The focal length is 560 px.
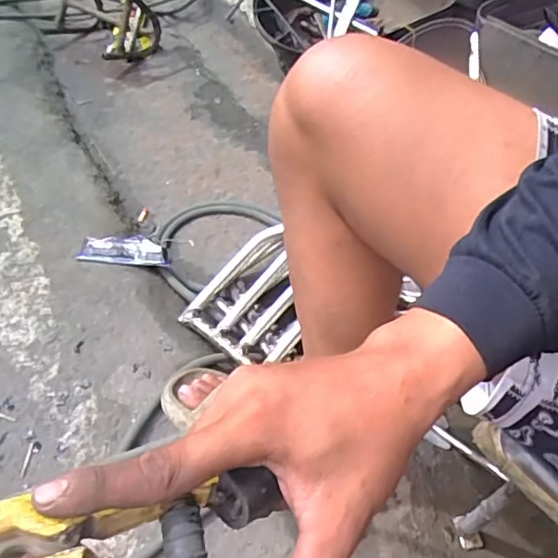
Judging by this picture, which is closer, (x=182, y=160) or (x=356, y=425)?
(x=356, y=425)

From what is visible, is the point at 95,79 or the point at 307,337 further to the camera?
the point at 95,79

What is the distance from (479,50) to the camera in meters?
1.05

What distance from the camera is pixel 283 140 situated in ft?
1.50

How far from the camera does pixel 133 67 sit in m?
1.51

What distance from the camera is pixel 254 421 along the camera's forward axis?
24.4 centimetres

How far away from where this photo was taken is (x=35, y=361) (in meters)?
0.81

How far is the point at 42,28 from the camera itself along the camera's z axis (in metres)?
1.62

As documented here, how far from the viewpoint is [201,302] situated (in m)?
0.89

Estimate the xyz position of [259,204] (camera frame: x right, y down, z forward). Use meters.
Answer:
(-0.039, -0.154, 1.153)

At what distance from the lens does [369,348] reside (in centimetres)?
29.5

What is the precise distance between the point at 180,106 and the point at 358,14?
47.9 centimetres

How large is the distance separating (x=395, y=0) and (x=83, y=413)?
3.716 ft

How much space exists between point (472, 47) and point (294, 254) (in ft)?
2.43

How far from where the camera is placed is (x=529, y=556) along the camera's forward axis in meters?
0.70

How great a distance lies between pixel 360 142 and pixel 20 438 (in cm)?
60.4

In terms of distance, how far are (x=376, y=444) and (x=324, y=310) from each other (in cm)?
28.7

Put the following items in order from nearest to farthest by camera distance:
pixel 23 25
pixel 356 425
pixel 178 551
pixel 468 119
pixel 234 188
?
pixel 178 551 < pixel 356 425 < pixel 468 119 < pixel 234 188 < pixel 23 25

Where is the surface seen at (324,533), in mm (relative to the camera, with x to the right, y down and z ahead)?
(20, 109, 238)

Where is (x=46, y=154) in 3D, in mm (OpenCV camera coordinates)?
(-495, -266, 1190)

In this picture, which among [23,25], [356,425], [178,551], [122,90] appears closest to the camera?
[178,551]

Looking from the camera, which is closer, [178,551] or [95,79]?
[178,551]

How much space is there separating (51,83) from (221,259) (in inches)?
29.31
